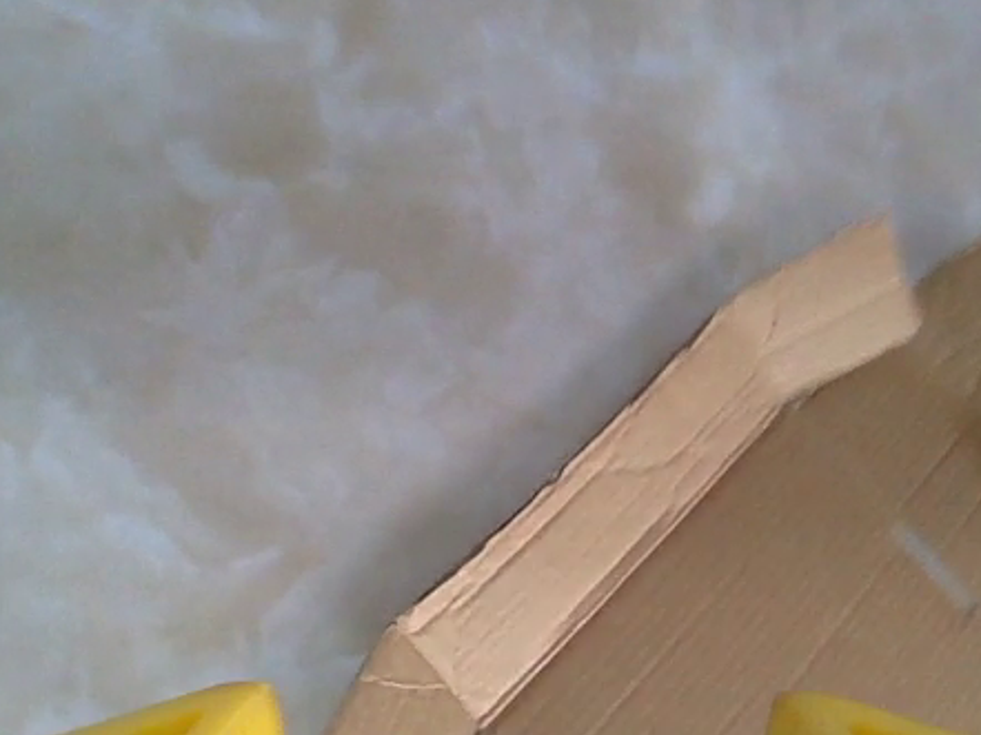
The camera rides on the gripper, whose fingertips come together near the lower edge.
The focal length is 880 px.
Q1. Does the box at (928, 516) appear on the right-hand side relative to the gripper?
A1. Yes.

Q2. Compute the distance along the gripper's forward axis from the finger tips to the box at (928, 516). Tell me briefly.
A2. Estimated 18.7 cm.

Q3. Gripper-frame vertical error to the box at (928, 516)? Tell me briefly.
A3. The gripper should go 9.2 cm down.

